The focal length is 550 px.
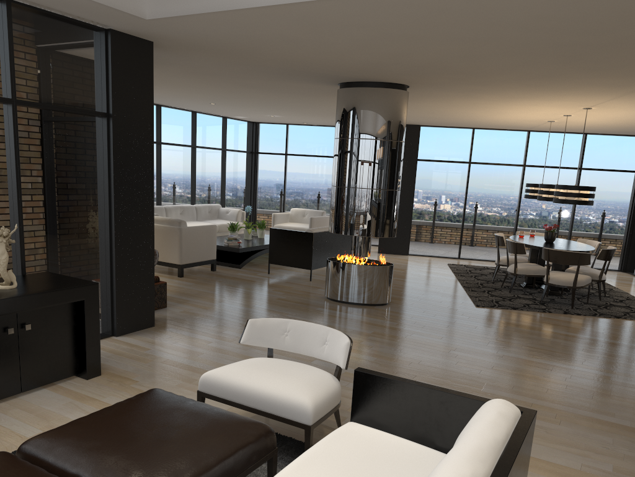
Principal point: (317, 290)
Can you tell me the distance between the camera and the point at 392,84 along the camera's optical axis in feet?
21.4

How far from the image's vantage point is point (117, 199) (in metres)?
4.99

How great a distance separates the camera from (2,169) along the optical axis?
13.6 feet

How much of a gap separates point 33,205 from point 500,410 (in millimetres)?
3948

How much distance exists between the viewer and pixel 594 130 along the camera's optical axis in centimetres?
1038

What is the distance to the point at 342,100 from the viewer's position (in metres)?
6.72

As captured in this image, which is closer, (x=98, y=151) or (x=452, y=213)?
(x=98, y=151)

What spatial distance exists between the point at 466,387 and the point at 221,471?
2.71m

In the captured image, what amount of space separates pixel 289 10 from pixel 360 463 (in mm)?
3142

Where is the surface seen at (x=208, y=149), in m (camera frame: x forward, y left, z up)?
(11.87, 2.36, 3.05)

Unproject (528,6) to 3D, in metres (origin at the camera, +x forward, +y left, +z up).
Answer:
(3.44, -1.33, 1.79)

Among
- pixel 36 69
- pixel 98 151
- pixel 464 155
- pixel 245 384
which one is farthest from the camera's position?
pixel 464 155

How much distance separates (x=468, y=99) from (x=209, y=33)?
13.4ft

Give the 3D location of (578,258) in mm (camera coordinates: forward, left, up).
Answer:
(7392, -3529, 445)

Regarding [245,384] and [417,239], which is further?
[417,239]

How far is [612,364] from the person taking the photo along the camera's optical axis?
5.30 meters

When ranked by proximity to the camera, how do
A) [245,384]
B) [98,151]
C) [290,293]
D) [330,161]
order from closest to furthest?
[245,384], [98,151], [290,293], [330,161]

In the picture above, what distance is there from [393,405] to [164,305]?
14.5 feet

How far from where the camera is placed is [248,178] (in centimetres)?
1324

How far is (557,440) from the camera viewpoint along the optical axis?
12.0ft

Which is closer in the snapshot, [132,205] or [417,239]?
[132,205]

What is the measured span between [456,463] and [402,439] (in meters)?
0.79

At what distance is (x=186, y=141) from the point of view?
1126 centimetres
